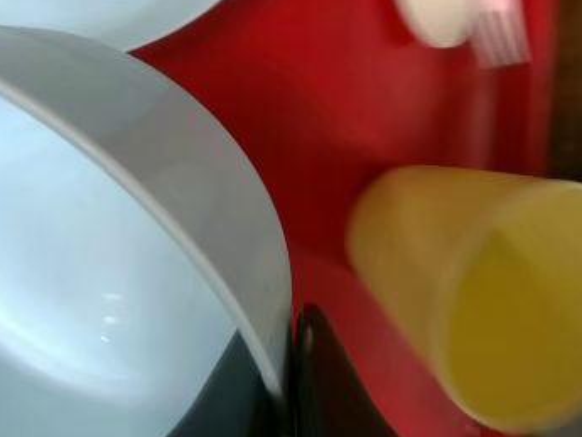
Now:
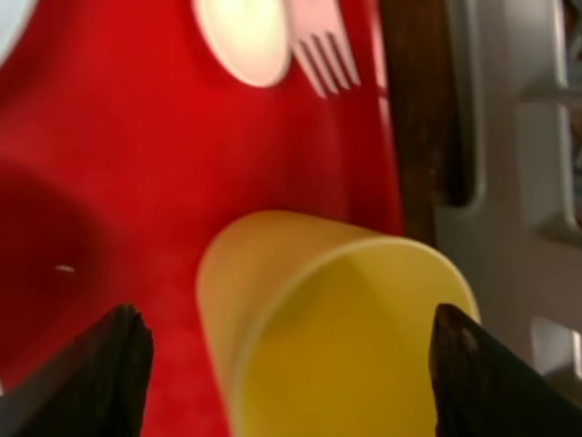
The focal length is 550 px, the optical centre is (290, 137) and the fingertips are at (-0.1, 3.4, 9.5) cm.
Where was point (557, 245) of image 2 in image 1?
out of view
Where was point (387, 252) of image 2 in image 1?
[570, 199]
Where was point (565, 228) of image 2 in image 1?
out of view
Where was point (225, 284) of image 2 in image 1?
[401, 229]
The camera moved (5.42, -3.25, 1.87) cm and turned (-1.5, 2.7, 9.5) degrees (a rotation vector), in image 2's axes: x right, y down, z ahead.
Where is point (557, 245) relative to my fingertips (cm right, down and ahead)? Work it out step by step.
Match in image 1: out of view, so can't triangulate
Depth ≈ 19.6 cm
Right of the camera = (x - centre x) * depth / focal length = (557 - 290) * 19.6 / 550 = 9.5 cm
Down from the camera = (y - centre y) * depth / focal length = (245 - 137) * 19.6 / 550 = 3.8 cm
Offset = (right, down, depth) - fingertips = (9.5, 3.8, 19.6) - (-0.1, 3.4, 9.5) = (9.6, 0.4, 10.1) cm
Would closing now pinch that exact spot? no
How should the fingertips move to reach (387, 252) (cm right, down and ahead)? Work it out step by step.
Match in image 1: (570, 199)
Lens distortion: small
Without the rotation = (570, 199) rotated by (1.5, -2.7, -9.5) degrees = (543, 140)
Shift in x = 543 - 387 = 156 px
Pixels from centre = 543 - 290 = 253 px
Depth = (focal length * move right - pixels from centre * move ahead) / shift = (550 * 5.42 - 253 * 1.87) / 156 = (2981 - 473.11) / 156 = 2507.89 / 156 = 16.1 cm
Right of the camera = (x - centre x) * depth / focal length = (387 - 290) * 16.1 / 550 = 2.8 cm
Down from the camera = (y - centre y) * depth / focal length = (252 - 137) * 16.1 / 550 = 3.4 cm
Offset = (right, down, depth) - fingertips = (2.8, 3.4, 16.1) - (-0.1, 3.4, 9.5) = (2.9, 0.0, 6.6) cm
Would closing now pinch that exact spot? no
